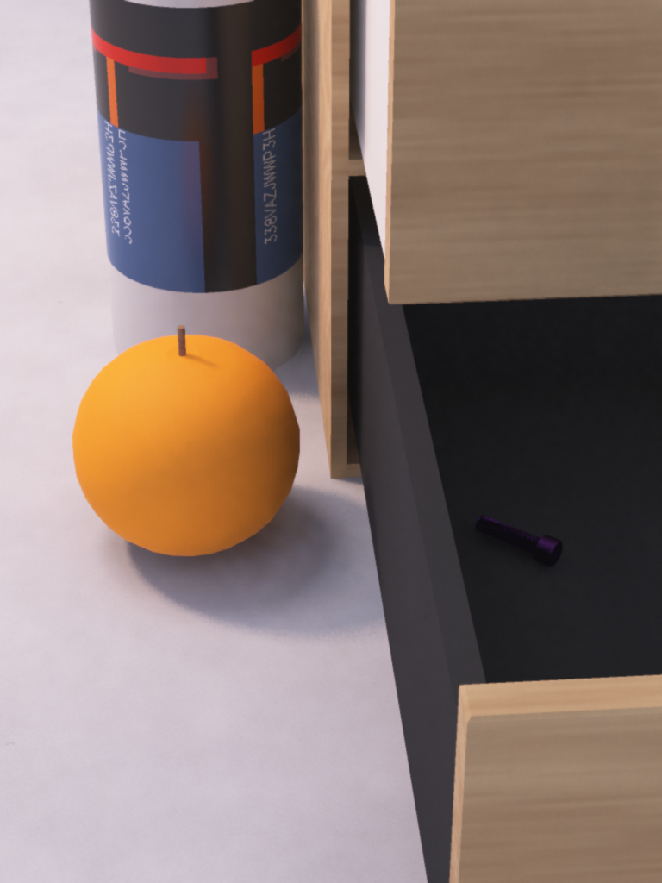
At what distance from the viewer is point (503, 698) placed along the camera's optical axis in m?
0.40

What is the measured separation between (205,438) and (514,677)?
120 millimetres

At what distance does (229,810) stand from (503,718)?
0.16 meters

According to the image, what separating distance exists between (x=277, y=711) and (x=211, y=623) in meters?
0.05

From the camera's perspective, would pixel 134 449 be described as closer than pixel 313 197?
Yes

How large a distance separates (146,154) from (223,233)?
0.132ft

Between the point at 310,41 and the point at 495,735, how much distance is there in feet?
1.16

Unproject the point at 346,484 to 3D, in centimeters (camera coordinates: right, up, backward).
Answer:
(0.5, -1.5, -67.0)

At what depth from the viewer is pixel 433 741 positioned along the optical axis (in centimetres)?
47.8

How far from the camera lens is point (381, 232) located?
557 millimetres

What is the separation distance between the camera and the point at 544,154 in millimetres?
503

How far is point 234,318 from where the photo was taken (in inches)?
28.05

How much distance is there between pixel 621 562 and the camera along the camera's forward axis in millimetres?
618

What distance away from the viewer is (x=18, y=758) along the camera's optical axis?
55.3cm

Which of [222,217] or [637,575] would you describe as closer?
[637,575]

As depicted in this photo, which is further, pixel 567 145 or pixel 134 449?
pixel 134 449

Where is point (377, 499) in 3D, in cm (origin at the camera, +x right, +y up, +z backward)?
(1.5, -1.9, -60.8)

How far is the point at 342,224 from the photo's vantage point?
0.62m

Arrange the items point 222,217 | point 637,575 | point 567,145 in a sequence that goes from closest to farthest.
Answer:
point 567,145
point 637,575
point 222,217

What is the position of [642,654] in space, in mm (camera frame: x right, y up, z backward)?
(95, -65, -579)

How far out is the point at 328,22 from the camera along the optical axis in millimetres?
591

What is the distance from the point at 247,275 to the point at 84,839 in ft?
0.82

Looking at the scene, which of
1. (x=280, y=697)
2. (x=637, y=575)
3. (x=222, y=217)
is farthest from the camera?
(x=222, y=217)
